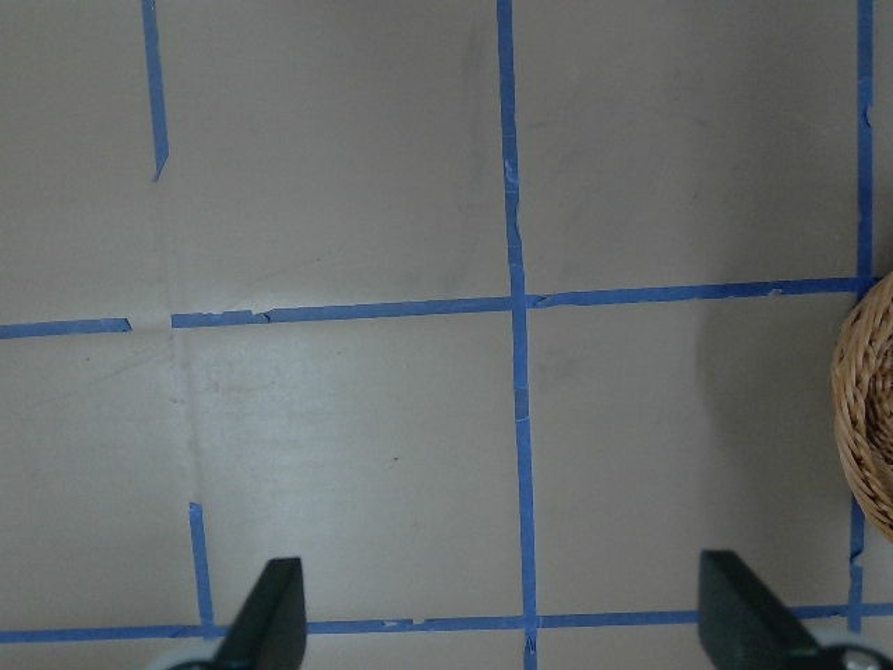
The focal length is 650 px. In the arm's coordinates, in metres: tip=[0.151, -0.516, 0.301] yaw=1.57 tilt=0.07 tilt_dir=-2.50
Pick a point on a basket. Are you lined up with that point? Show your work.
Basket: pixel (863, 355)
Spot straight below the gripper: (486, 393)
Error right in the picture ≈ 0.218 m
Error up in the picture ≈ 0.030 m
Picture right, in the arm's axes = (cos(yaw), sin(yaw)) = (cos(1.57), sin(1.57)) = (0.001, 1.000)
Picture up, in the arm's axes = (-sin(yaw), cos(yaw)) = (-1.000, 0.001)
Move = error right × picture right + error up × picture up = 0.218 × (0.001, 1.000) + 0.030 × (-1.000, 0.001) = (-0.030, 0.218) m
New position = tip + move = (0.151, -0.516) + (-0.030, 0.218) = (0.121, -0.298) m
Distance to move = √((-0.030)² + 0.218²) = 0.220 m
Lined up (within 0.02 m)? 0.220 ≥ 0.02, so no
